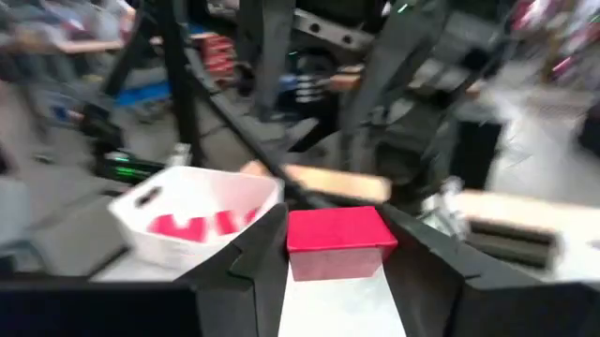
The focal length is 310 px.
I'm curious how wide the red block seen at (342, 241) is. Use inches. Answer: 1.2
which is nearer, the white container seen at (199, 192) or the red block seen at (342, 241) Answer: red block
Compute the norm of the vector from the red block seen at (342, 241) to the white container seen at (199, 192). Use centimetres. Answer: 43.8
